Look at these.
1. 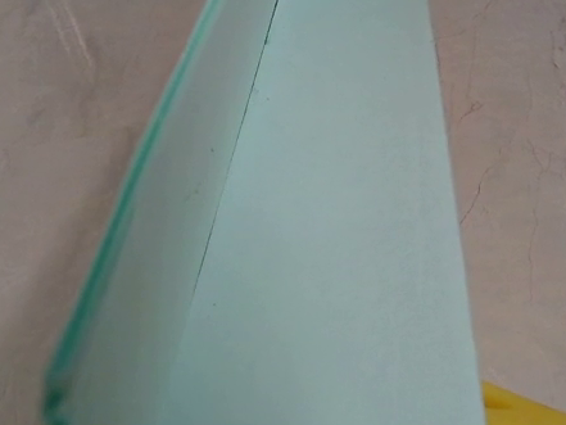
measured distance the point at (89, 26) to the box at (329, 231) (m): 0.306
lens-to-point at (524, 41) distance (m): 0.293
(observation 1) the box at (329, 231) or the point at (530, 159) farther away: point at (530, 159)
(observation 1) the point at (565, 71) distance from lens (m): 0.273
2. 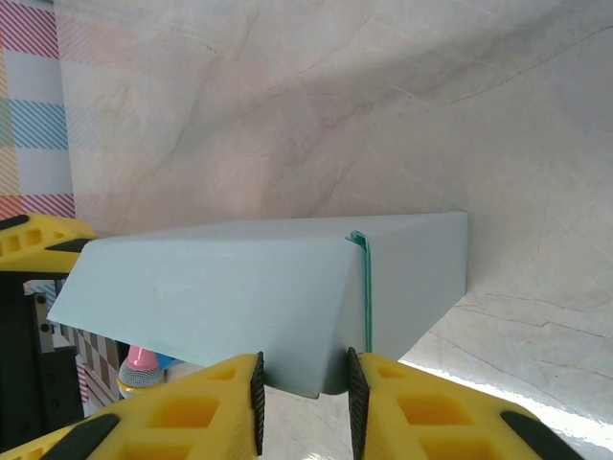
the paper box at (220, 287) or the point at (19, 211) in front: paper box at (220, 287)
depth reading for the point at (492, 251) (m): 0.168
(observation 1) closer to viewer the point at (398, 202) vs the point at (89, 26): point at (398, 202)
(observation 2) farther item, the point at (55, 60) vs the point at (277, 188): point at (55, 60)
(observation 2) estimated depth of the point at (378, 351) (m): 0.107
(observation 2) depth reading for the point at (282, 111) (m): 0.259
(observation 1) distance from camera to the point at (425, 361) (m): 0.064
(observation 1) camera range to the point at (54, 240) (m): 0.217
